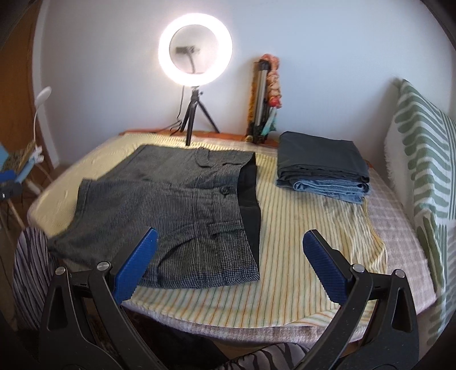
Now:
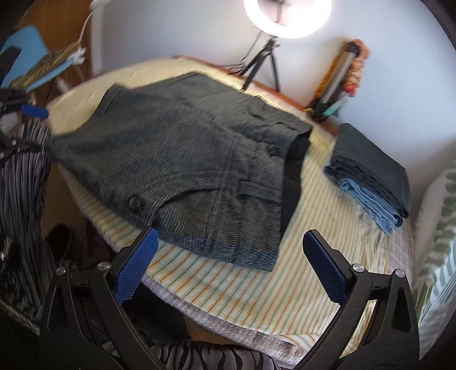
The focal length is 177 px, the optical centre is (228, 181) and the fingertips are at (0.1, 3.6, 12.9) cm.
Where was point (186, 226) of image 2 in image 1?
[182, 271]
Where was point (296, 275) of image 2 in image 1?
[283, 274]
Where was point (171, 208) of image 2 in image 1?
[167, 263]
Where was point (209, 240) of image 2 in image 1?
[201, 274]
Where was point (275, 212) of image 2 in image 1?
[242, 236]
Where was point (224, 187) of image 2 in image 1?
[198, 234]
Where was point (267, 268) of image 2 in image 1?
[253, 278]
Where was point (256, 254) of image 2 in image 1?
[239, 271]
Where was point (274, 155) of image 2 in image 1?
[227, 194]
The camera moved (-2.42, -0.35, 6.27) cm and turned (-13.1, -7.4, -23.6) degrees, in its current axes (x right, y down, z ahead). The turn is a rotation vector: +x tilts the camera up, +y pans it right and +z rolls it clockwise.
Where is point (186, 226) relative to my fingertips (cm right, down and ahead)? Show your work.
Match in image 1: (182, 271)
Lens distortion: too large to triangulate
Estimated depth ≈ 17.0 cm
Right of the camera ≈ -4.2 cm
Down from the camera ≈ 4.5 cm
From the fingertips = (right, down, depth) - fingertips = (-4.2, 4.5, 17.0) - (0.1, 3.6, 12.9) = (-4.3, 0.9, 4.1) cm
Would closing now pinch that exact spot? no
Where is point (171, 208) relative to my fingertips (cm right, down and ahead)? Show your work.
Match in image 1: (167, 263)
Lens distortion: too large to triangulate
Estimated depth ≈ 18.0 cm
Right of the camera ≈ -6.0 cm
Down from the camera ≈ 2.9 cm
From the fingertips = (right, down, depth) - fingertips = (-6.0, 2.9, 18.0) - (0.1, 3.6, 12.9) = (-6.1, -0.7, 5.1) cm
Would closing now pinch that exact spot? no
